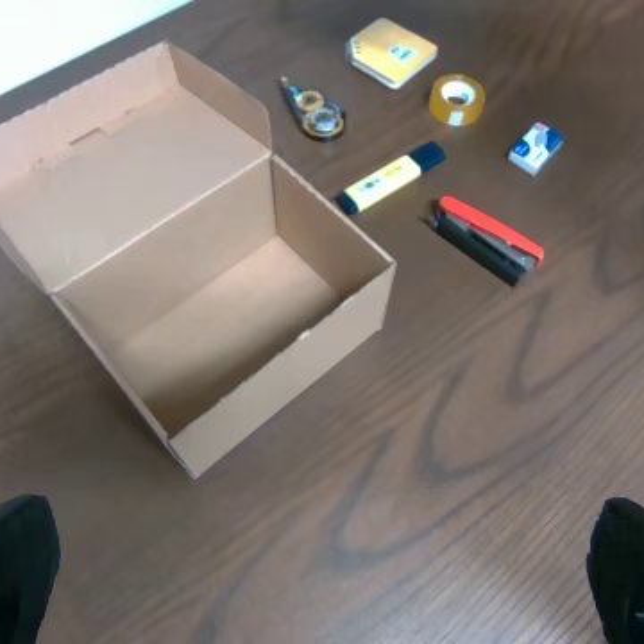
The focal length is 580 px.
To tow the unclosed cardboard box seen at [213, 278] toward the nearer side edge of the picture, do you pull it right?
no

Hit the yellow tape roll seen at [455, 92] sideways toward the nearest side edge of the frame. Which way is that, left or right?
right

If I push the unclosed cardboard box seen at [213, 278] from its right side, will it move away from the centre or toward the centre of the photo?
away from the centre

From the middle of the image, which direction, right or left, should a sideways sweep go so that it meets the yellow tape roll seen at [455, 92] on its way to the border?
right

